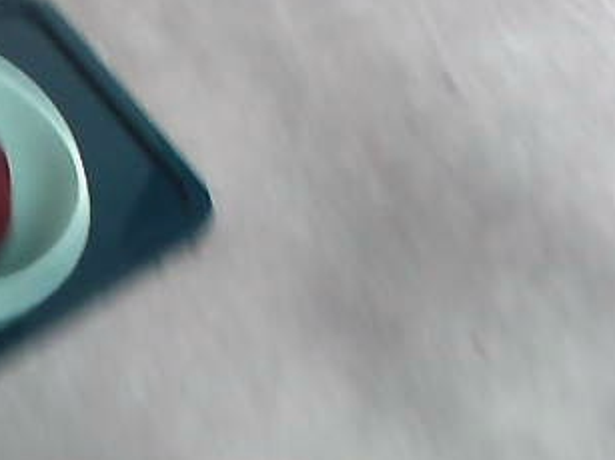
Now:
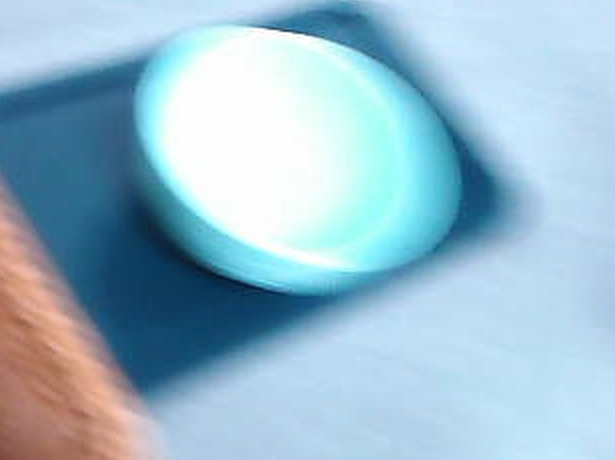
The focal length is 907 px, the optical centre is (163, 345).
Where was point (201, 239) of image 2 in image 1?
out of view
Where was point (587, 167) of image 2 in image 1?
[282, 158]
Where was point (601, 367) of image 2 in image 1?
[301, 368]
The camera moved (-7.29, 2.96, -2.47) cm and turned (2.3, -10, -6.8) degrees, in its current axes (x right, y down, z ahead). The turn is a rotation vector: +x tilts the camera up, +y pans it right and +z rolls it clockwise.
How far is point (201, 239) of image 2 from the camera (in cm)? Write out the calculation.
In image 1: out of view, so can't triangulate
Depth by eye ≈ 36.6 cm
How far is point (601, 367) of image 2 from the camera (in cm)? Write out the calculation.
In image 1: (301, 368)
Lens distortion: small
Corrected for the turn = (301, 368) rotated by (-2.3, 10, 6.8) degrees = (463, 433)
Shift in x = 463 - 601 = -138 px
Pixels from centre = 463 - 163 = 300 px
Depth = (focal length · move right - pixels from centre · move ahead) / shift = (907 · (-7.29) - 300 · (-2.47)) / (-138) = (-6612.03 - (-741)) / (-138) = -5871.03 / (-138) = 42.5 cm
